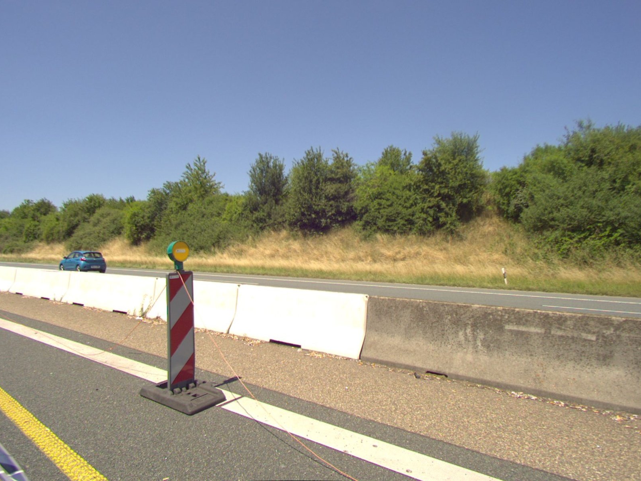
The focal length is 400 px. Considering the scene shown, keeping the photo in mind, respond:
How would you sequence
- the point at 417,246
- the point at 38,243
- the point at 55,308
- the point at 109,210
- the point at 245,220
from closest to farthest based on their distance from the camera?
the point at 55,308 → the point at 417,246 → the point at 245,220 → the point at 109,210 → the point at 38,243

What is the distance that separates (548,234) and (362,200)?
1401 cm

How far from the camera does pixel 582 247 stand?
2191 centimetres

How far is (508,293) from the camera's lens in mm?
17525

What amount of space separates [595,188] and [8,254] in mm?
83715

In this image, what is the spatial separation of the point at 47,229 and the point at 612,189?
247 feet

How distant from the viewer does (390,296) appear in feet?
46.8

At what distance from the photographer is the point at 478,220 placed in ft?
95.6

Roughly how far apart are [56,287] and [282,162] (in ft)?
105

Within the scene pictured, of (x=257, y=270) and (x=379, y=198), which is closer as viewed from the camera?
(x=257, y=270)

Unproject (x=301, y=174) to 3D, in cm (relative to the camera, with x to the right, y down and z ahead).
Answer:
(-169, -575, 3563)

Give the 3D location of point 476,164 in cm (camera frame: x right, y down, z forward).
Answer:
(1127, -533, 2966)

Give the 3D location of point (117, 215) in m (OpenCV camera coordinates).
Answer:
(-29.19, -3.47, 56.11)

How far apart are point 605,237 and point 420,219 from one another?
11.6m

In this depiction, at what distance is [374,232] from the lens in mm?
32140

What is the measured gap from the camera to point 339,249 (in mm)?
31735

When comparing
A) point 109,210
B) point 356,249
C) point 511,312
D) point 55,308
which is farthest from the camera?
point 109,210

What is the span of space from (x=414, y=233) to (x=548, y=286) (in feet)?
39.6

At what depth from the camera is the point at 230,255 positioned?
37.0m

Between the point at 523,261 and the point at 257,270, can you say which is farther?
the point at 257,270

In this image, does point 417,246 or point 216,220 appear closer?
point 417,246

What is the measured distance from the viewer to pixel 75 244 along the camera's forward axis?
184 ft

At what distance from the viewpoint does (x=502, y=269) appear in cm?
2176
